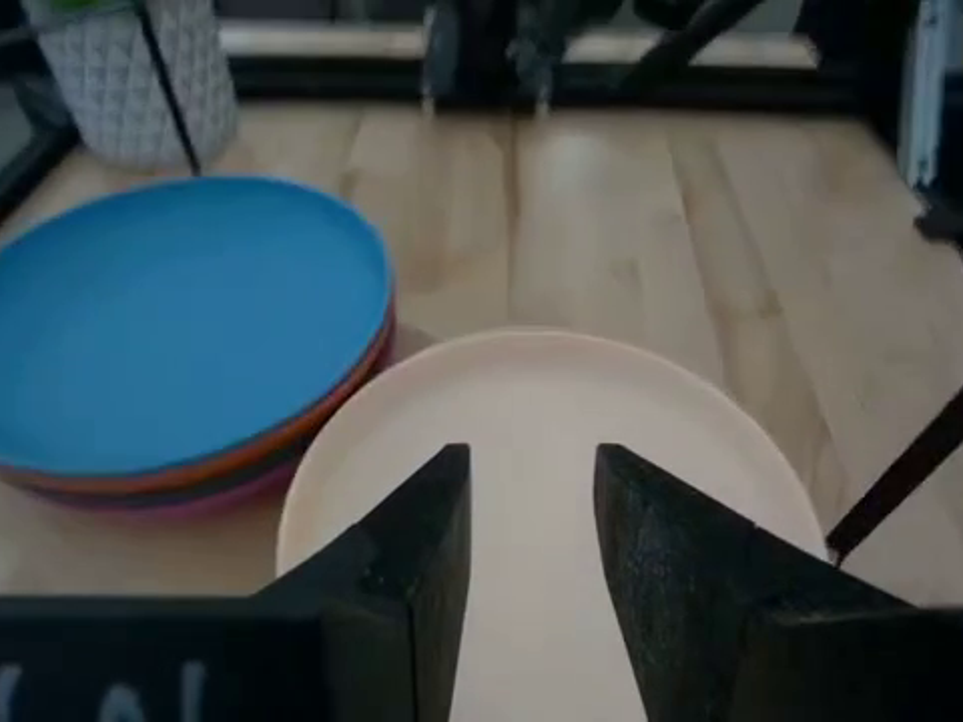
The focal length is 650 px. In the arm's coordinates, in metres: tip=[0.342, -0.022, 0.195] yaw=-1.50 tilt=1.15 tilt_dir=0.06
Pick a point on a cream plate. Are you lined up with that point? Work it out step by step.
Cream plate: pixel (528, 392)
Going straight down, the gripper lands: below the picture
Gap right in the picture ≈ 0.011 m
Gap up in the picture ≈ 0.148 m
Picture right, in the arm's axes = (cos(yaw), sin(yaw)) = (cos(-1.50), sin(-1.50)) = (0.071, -0.997)
Picture up, in the arm's axes = (-sin(yaw), cos(yaw)) = (0.997, 0.071)
Move = gap right × picture right + gap up × picture up = 0.011 × (0.071, -0.997) + 0.148 × (0.997, 0.071) = (0.148, 0.000) m
New position = tip + move = (0.342, -0.022) + (0.148, 0.000) = (0.490, -0.022) m
Length of the move = √(0.148² + 0.000²) = 0.148 m
Lined up (within 0.02 m)? 0.148 ≥ 0.02, so no
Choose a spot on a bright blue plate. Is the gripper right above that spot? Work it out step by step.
Bright blue plate: pixel (159, 319)
Going straight down, the gripper lands: below the picture
Gap right in the picture ≈ -0.172 m
Gap up in the picture ≈ 0.185 m
Picture right, in the arm's axes = (cos(yaw), sin(yaw)) = (cos(-1.50), sin(-1.50)) = (0.071, -0.997)
Picture up, in the arm's axes = (-sin(yaw), cos(yaw)) = (0.997, 0.071)
Move = gap right × picture right + gap up × picture up = -0.172 × (0.071, -0.997) + 0.185 × (0.997, 0.071) = (0.172, 0.185) m
New position = tip + move = (0.342, -0.022) + (0.172, 0.185) = (0.514, 0.163) m
Length of the move = √(0.172² + 0.185²) = 0.253 m
Lined up (within 0.02 m)? 0.253 ≥ 0.02, so no
